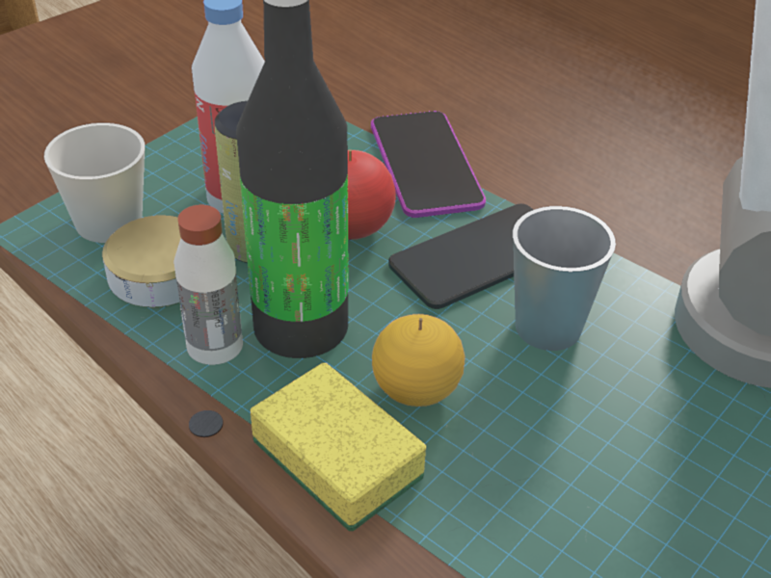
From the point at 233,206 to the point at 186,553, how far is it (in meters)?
0.885

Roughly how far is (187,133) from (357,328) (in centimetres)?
32.3

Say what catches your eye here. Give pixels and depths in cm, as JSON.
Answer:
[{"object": "sponge", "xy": [338, 445], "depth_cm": 70.5}, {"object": "cup", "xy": [103, 194], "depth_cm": 86.7}]

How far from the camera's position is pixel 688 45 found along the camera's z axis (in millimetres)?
1194

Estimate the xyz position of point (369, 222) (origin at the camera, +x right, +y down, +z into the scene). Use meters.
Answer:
(-0.013, -0.057, 0.886)

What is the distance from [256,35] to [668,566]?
76.7 centimetres

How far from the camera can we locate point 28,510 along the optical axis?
1.636 metres

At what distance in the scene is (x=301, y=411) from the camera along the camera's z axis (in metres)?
0.727

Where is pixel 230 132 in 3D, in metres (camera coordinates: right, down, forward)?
(-0.119, -0.120, 0.807)

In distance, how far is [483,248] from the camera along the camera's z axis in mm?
905

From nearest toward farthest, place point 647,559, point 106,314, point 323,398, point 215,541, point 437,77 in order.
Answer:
point 647,559, point 323,398, point 106,314, point 437,77, point 215,541

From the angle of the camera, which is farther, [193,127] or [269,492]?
[193,127]

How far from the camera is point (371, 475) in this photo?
687 millimetres

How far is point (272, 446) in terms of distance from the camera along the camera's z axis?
72.7 cm

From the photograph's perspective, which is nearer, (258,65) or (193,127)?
(258,65)

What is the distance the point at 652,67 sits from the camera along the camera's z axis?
3.791ft

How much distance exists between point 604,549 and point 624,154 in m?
0.464

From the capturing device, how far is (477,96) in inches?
43.44
